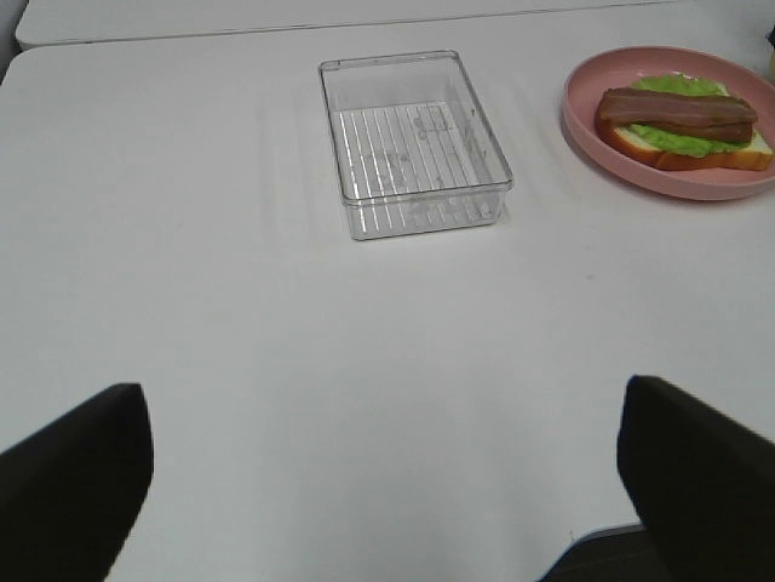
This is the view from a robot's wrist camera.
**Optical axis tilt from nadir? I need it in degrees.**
38

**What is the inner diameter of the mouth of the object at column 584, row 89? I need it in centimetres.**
19.3

